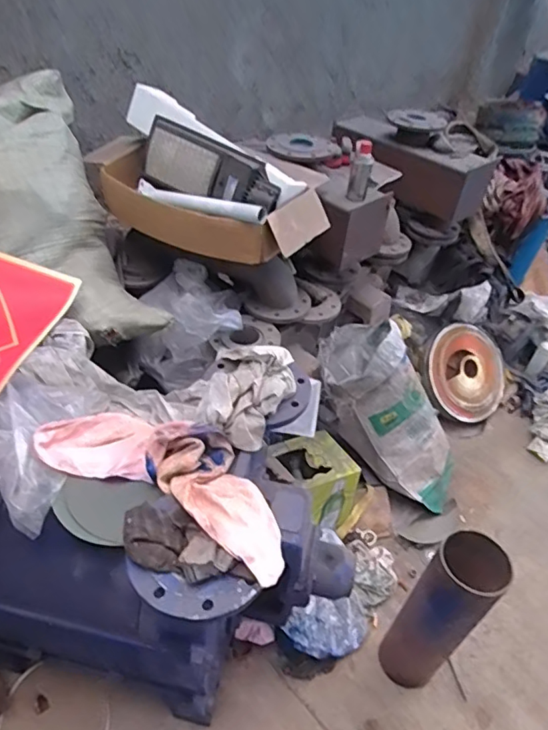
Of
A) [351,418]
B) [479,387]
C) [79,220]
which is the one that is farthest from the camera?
[479,387]

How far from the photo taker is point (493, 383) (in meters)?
2.17

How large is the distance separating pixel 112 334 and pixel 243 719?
3.438ft

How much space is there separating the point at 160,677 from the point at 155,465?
0.46 m

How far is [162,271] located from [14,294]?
1.741ft

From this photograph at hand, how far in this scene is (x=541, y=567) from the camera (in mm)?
1686

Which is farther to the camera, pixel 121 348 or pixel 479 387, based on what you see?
pixel 479 387

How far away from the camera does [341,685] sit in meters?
1.37

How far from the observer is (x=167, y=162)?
160.8cm

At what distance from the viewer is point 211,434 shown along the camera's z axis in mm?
1081

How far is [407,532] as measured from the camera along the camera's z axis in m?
1.74

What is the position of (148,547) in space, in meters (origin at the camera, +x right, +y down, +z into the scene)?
(-0.205, 0.298, 0.833)

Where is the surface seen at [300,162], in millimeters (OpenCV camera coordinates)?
(84, -644, 1711)

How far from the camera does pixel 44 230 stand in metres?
1.39

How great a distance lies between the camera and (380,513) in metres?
1.73

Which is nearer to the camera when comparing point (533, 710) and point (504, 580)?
point (504, 580)

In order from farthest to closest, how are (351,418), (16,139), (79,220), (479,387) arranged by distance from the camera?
(479,387), (351,418), (79,220), (16,139)

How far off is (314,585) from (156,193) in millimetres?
1148

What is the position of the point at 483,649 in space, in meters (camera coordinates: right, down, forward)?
(0.595, 0.810, 1.480)

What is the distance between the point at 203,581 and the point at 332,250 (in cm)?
120.7

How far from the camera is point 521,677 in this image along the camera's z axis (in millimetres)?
1434

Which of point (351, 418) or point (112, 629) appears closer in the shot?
point (112, 629)

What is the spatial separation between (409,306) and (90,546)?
5.131 feet
